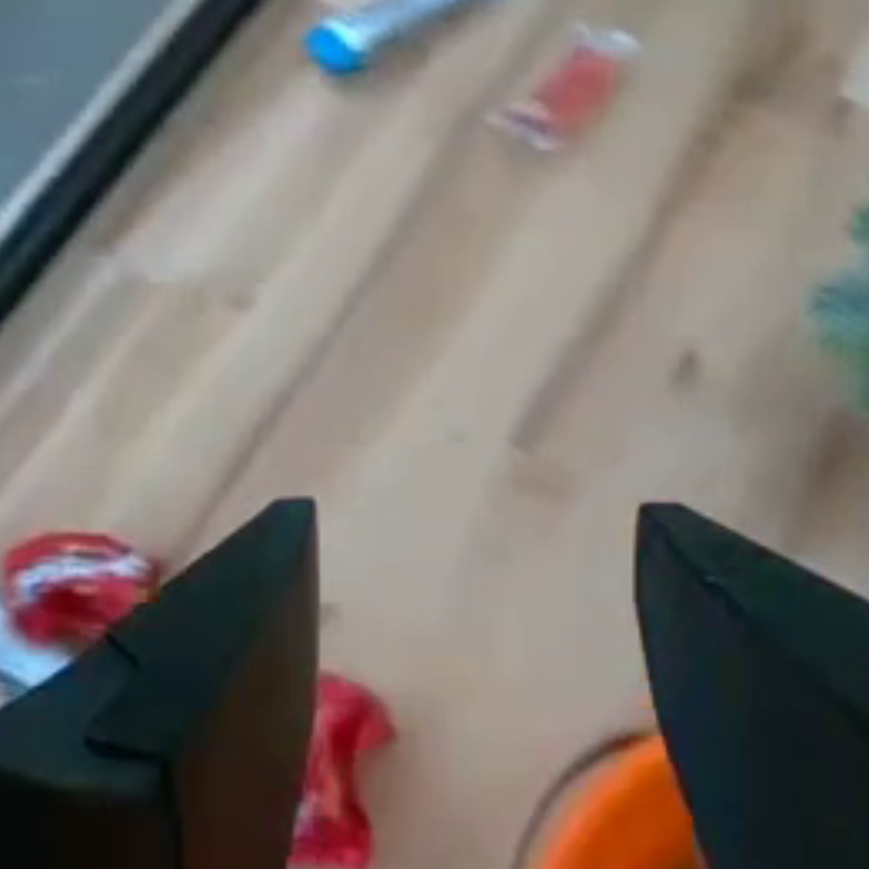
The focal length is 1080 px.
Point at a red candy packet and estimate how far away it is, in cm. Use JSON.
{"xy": [331, 830], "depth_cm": 38.6}
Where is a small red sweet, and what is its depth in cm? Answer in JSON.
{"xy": [81, 580], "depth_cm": 42.2}
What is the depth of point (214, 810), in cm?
6.5
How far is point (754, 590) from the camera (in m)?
0.084
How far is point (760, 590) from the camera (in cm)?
8.4
